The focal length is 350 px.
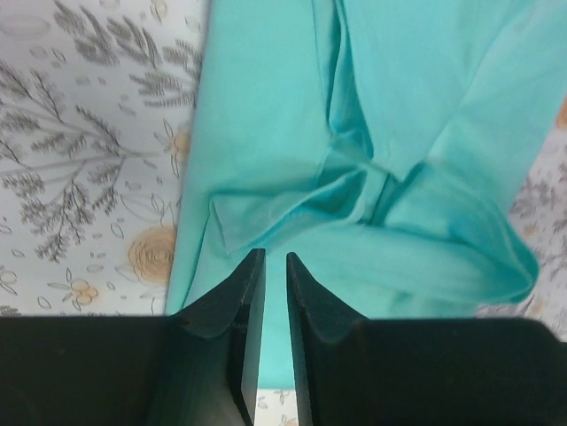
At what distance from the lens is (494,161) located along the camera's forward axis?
0.248 m

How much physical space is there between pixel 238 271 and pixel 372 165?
0.139 metres

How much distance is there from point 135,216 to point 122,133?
4.8 centimetres

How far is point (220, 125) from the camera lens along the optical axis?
0.192 metres

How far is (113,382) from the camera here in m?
0.030

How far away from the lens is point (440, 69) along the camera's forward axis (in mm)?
208

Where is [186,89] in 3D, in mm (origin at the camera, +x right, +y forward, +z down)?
(-49, 188, -69)

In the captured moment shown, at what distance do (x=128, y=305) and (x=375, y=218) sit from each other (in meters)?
0.173

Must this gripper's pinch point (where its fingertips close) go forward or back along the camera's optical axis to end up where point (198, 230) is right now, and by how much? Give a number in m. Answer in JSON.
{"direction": "forward", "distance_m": 0.060}

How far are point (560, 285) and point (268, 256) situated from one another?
31.8 cm

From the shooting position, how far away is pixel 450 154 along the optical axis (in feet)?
0.769

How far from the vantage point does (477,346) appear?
0.104ft

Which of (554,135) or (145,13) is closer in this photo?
(145,13)

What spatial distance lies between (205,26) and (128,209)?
0.109m

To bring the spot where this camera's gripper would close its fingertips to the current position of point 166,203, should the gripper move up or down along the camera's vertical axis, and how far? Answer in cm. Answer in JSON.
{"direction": "up", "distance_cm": 2.5}

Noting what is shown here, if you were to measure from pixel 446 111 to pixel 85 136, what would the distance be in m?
0.211

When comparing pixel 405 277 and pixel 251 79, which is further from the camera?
pixel 405 277

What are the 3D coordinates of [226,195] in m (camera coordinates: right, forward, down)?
(-0.029, 0.202, -0.012)

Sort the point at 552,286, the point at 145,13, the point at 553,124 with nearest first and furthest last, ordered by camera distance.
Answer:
the point at 145,13 → the point at 553,124 → the point at 552,286

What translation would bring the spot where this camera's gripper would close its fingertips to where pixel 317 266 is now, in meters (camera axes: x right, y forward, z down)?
(0.028, 0.073, 0.014)

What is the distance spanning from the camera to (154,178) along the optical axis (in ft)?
0.655

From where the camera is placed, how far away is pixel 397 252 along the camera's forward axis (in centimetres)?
22.7

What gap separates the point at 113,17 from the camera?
16.8cm

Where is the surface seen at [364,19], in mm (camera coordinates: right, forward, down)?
(48, 187, -106)

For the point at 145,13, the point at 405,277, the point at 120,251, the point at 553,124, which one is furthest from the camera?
the point at 553,124

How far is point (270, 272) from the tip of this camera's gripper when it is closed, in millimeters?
71
